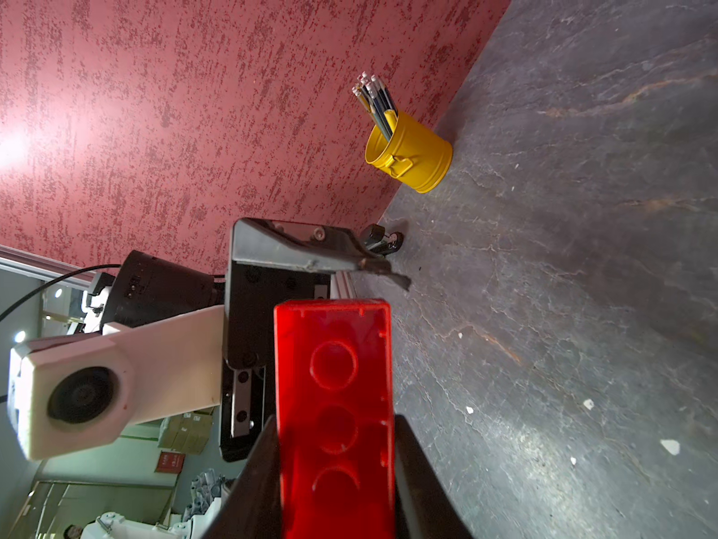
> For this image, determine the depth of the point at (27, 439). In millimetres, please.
97 millimetres
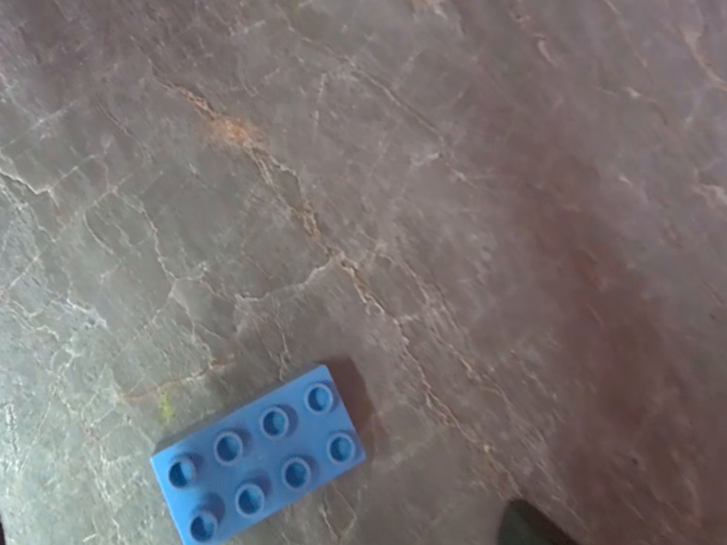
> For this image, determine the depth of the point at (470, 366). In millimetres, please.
206 millimetres
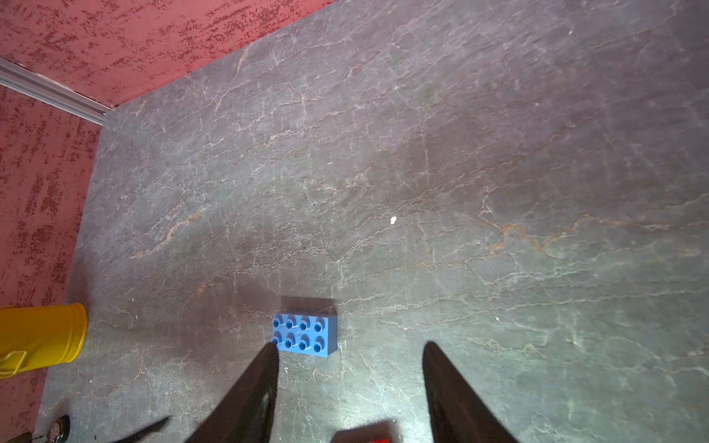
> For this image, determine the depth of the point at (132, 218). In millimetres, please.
432 millimetres
